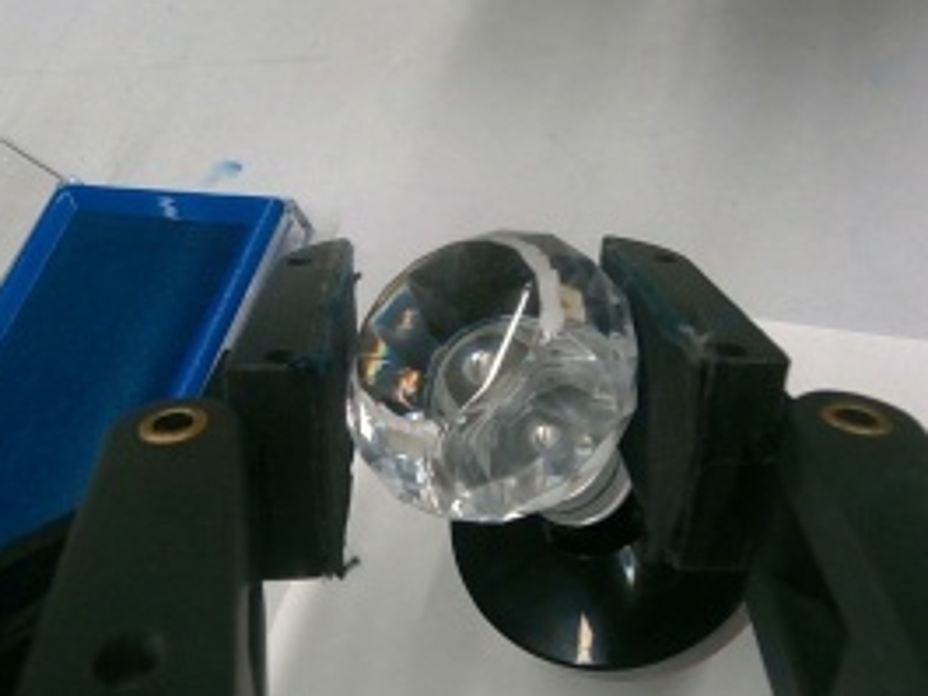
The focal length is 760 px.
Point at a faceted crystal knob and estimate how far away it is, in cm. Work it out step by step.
Position in the image: (492, 379)
Opposite edges: (489, 520), (498, 233)
Size in pixels = sqrt((498 - 489)^2 + (520 - 233)^2) = 287 px
True size: about 2.9 cm
Distance = focal length * true size / size in pixels = 760 * 2.9 / 287 = 7.7 cm
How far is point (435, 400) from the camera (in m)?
0.073
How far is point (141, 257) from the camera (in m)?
0.210
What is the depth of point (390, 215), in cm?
20.8
